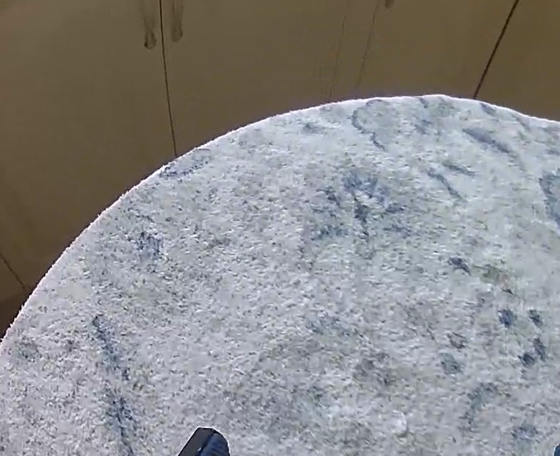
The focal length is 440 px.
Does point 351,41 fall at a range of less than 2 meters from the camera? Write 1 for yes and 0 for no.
1
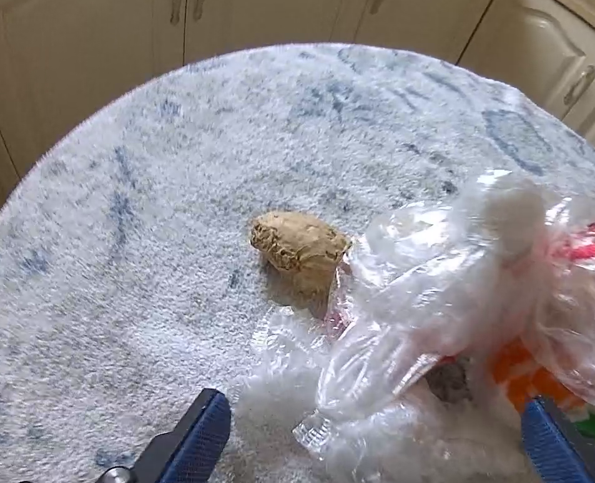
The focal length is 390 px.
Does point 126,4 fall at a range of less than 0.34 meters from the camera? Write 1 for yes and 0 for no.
0
